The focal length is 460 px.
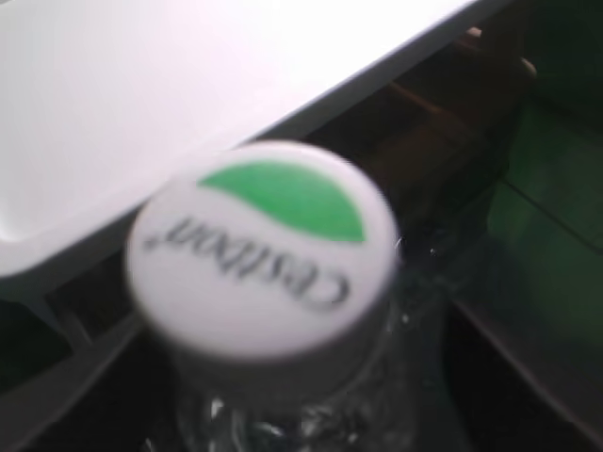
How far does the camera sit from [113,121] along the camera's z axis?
207 millimetres

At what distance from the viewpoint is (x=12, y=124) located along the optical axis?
214 millimetres

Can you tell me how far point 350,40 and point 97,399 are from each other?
190 mm

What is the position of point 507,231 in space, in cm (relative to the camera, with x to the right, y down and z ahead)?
(21.6, 2.2, 48.8)

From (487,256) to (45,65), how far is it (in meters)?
0.41

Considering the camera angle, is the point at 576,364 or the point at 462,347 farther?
the point at 576,364

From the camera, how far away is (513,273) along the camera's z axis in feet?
1.50

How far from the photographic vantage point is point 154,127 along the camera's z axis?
0.657 feet

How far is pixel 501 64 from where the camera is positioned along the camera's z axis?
32.8cm

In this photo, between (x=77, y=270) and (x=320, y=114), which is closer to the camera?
(x=77, y=270)

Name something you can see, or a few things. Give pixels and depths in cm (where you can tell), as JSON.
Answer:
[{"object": "white panel", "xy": [171, 94], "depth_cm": 21.3}, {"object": "bottle cap", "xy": [262, 250]}]

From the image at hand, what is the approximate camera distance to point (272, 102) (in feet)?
0.66

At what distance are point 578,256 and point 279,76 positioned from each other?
39.2 centimetres

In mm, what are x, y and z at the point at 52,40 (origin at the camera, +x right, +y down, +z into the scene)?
(-137, -94, 258)

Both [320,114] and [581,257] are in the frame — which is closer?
[320,114]

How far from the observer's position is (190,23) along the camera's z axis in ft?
0.82

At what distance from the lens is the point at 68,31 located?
262 millimetres
